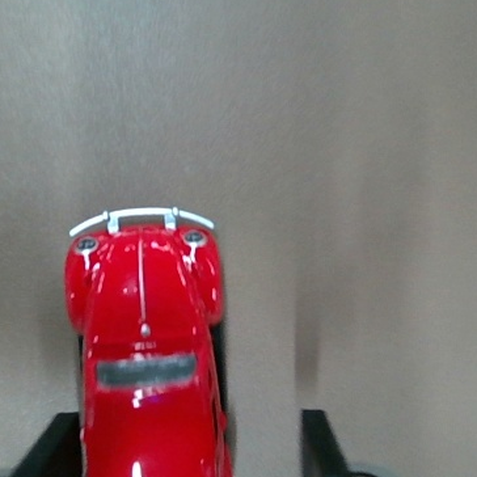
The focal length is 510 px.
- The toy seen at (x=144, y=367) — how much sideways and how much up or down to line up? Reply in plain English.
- The in-plane displacement between the gripper axis and the toy seen at (x=144, y=367) amounts to 0.4 inches to the left and 1.3 inches up.
